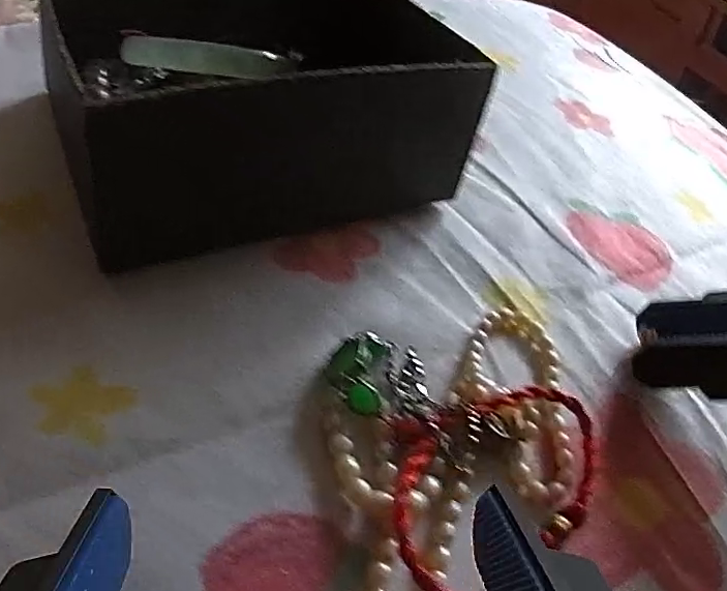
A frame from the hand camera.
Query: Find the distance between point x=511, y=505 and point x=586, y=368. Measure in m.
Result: 0.09
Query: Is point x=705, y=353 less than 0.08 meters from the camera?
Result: No
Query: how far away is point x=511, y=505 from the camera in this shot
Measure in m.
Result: 0.11
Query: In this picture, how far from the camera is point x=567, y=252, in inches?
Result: 9
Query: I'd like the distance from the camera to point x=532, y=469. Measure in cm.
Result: 16
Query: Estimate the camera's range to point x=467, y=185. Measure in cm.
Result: 24
